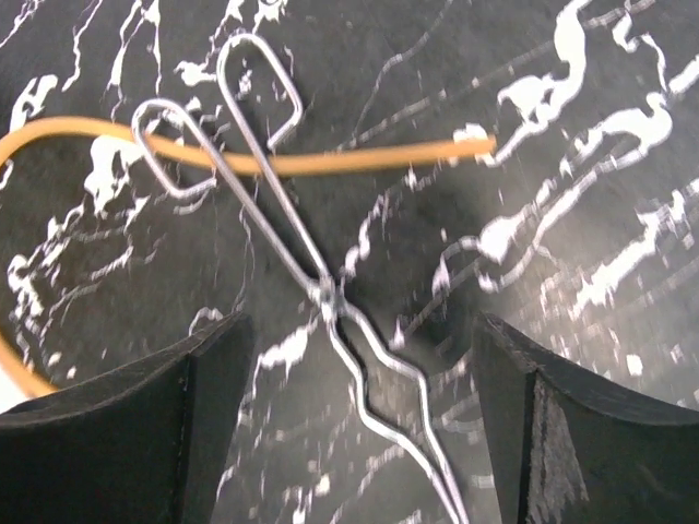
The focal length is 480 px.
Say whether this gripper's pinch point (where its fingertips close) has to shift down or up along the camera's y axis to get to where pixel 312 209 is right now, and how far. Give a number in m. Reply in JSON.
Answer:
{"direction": "up", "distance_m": 0.043}

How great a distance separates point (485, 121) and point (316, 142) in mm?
75

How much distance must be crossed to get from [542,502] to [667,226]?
6.07 inches

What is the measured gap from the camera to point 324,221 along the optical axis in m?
0.218

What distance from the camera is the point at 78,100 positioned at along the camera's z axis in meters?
0.240

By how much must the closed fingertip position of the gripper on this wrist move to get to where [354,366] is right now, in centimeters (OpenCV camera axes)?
(-0.1, 2.9, 7.1)

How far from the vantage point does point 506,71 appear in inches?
7.70

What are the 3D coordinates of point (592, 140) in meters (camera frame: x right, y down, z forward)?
(0.101, -0.051, 0.190)

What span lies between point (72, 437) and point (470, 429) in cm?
18.1

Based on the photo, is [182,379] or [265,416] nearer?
[182,379]

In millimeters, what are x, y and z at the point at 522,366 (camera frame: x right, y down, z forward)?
(35, 21, 94)

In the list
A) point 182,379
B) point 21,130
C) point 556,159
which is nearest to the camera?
point 182,379

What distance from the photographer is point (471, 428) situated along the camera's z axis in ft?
0.691

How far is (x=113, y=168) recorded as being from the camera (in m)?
0.239

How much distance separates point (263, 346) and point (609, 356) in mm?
157

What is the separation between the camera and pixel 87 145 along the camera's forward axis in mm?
241

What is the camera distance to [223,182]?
0.227 m

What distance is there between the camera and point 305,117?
8.50 inches

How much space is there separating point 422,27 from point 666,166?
0.386 ft

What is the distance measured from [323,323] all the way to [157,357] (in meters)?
0.119

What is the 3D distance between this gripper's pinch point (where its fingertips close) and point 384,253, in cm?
6.9

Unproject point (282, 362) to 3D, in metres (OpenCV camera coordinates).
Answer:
(-0.032, 0.048, 0.228)

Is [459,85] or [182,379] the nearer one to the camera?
[182,379]

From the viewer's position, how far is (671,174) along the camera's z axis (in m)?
0.184

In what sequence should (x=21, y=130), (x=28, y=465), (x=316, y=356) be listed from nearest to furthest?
(x=28, y=465) < (x=316, y=356) < (x=21, y=130)

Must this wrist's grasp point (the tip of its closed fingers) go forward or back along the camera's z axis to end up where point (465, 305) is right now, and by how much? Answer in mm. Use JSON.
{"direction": "forward", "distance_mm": 58}

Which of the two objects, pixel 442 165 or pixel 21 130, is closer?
pixel 442 165
